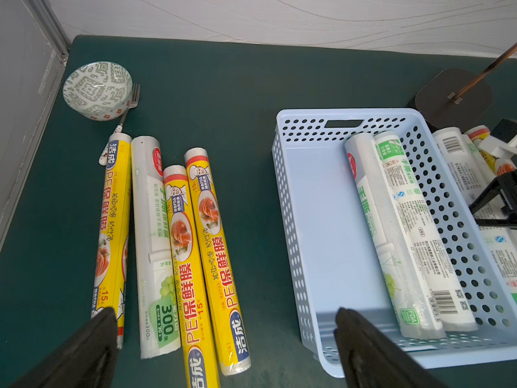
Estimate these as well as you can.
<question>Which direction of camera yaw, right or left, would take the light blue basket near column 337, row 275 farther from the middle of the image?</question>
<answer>Left.</answer>
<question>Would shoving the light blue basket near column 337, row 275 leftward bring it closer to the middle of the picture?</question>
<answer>Yes.</answer>
